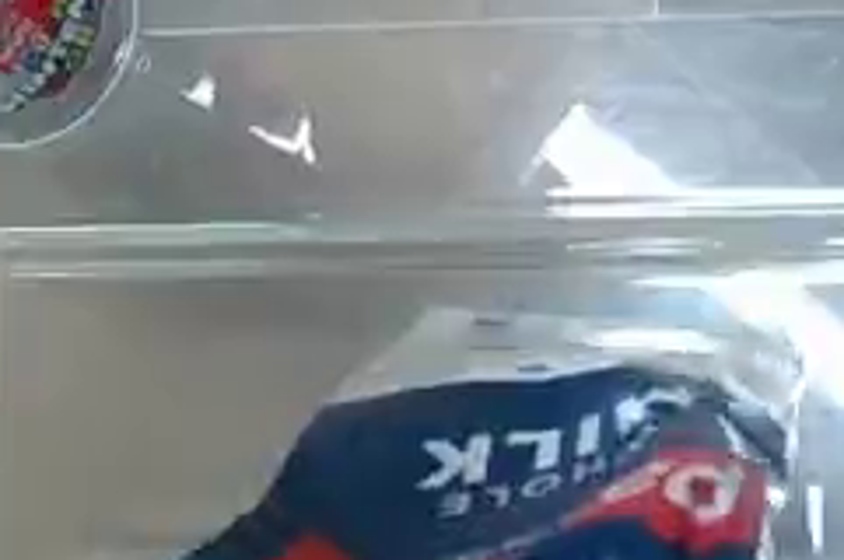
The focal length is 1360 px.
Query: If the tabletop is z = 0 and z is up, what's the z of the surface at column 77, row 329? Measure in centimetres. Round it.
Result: ~0cm
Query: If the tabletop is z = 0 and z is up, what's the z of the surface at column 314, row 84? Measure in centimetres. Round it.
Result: ~15cm
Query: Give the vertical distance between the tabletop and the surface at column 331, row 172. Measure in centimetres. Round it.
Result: ~15cm
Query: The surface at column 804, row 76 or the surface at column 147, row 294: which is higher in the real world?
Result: the surface at column 804, row 76
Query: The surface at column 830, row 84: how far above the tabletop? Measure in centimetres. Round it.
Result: ~15cm
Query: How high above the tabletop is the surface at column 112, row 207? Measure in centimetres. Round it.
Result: ~15cm
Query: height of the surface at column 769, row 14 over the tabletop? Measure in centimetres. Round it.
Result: ~15cm
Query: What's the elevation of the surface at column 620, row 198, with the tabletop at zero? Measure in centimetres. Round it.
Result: ~15cm
